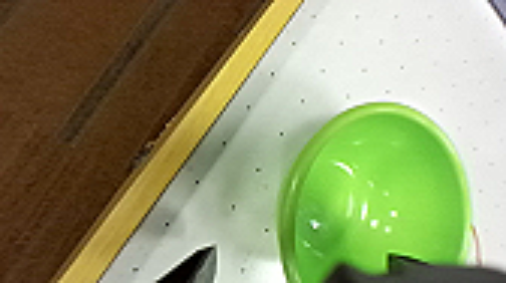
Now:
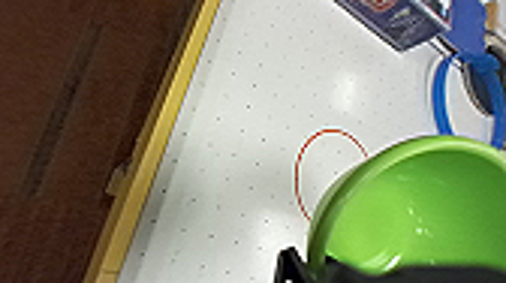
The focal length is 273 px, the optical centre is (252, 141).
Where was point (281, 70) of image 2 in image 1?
[389, 85]
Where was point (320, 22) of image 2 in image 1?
[461, 31]
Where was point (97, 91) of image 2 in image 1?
[156, 58]
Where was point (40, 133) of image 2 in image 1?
[91, 85]
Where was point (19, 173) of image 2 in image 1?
[62, 118]
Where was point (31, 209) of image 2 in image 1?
[62, 156]
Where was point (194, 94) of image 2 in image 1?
[255, 88]
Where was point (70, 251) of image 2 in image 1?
[86, 209]
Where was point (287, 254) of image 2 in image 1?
on the gripper
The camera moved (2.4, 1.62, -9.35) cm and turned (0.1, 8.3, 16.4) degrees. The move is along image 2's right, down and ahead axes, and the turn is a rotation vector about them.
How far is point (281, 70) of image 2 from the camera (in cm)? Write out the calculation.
In image 1: (389, 85)
Lens distortion: small
Without the rotation = (389, 85) rotated by (-0.1, -8.3, -16.4) degrees = (323, 59)
Disparity in x = 323 - 281 = 42 px
Pixels from centre = 323 - 252 = 71 px
Depth = (focal length · move right - pixels from centre · move ahead) / disparity = (273 · 2.4 - 71 · (-9.35)) / 42 = (655.2 - (-663.85)) / 42 = 1319.05 / 42 = 31.4 cm
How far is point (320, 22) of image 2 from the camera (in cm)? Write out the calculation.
In image 1: (461, 31)
Lens distortion: small
Without the rotation = (461, 31) rotated by (-0.1, -8.3, -16.4) degrees = (370, -4)
Disparity in x = 370 - 320 = 50 px
Pixels from centre = 370 - 252 = 118 px
Depth = (focal length · move right - pixels from centre · move ahead) / disparity = (273 · 2.4 - 118 · (-9.35)) / 50 = (655.2 - (-1103.3)) / 50 = 1758.5 / 50 = 35.2 cm
